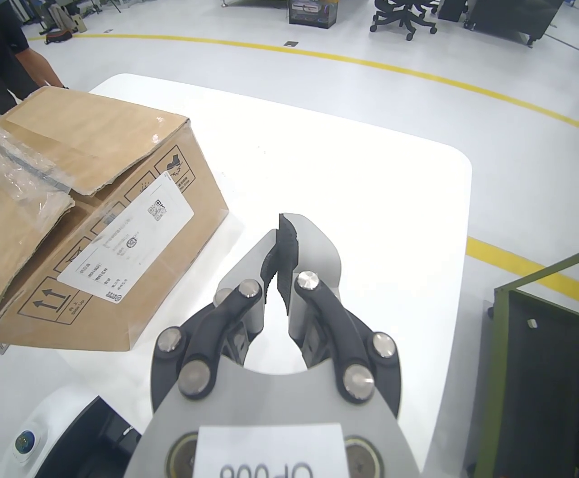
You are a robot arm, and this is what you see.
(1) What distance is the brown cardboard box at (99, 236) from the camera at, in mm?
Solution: Looks like 181 mm.
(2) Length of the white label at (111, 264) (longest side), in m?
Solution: That's around 0.127 m.
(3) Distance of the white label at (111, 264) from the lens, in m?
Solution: About 0.202 m.
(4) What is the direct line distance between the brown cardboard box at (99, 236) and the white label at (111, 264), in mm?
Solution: It's about 35 mm.
